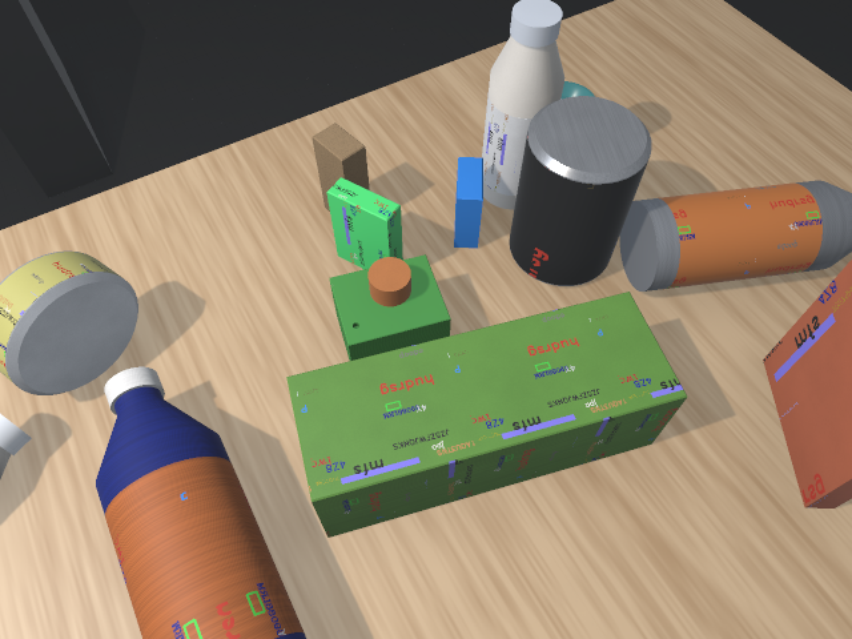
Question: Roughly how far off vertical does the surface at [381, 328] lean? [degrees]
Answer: 89 deg

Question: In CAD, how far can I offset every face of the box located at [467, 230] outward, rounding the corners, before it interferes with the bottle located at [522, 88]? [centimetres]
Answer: 1.1 cm

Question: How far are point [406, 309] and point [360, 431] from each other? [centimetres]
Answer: 9.5 cm

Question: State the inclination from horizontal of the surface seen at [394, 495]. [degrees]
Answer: 90 deg

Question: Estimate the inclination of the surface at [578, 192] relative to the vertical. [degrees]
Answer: 0 deg

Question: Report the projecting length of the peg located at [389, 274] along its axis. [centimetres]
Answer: 1.6 cm

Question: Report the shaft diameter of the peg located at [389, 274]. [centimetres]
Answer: 2.6 cm

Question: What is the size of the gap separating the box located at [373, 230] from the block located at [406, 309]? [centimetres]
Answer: 1.5 cm

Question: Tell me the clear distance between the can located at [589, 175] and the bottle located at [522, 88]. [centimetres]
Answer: 0.8 cm

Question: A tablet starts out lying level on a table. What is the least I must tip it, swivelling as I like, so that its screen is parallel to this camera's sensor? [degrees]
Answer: 32 deg

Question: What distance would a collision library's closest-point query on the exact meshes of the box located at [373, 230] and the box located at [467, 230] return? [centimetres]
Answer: 4.1 cm

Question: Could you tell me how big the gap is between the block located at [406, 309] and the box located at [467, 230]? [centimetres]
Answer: 4.5 cm

